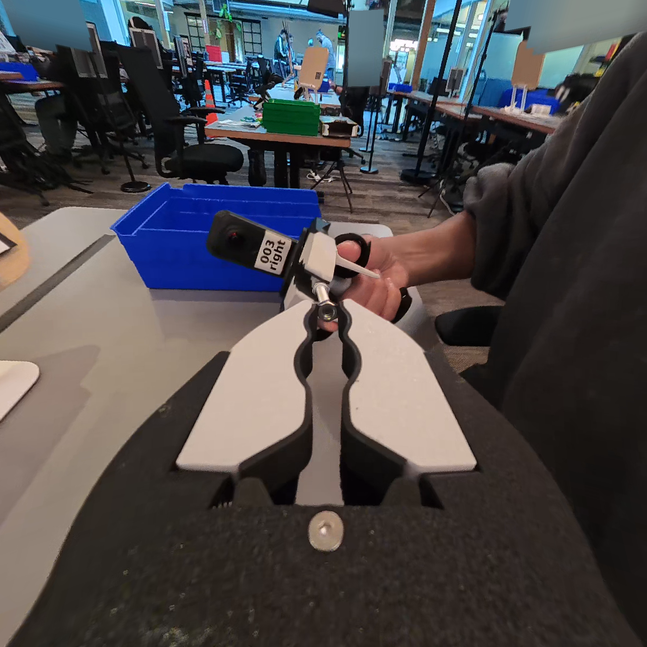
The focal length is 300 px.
| 3D distance between pixel (522,308) and pixel (91,407) (mm) | 477 |
| pixel (522,308) depth estimate (mm) | 328 |
| pixel (28,595) z-depth (mm) | 205 |
| depth to pixel (445,195) (mm) | 3181 |
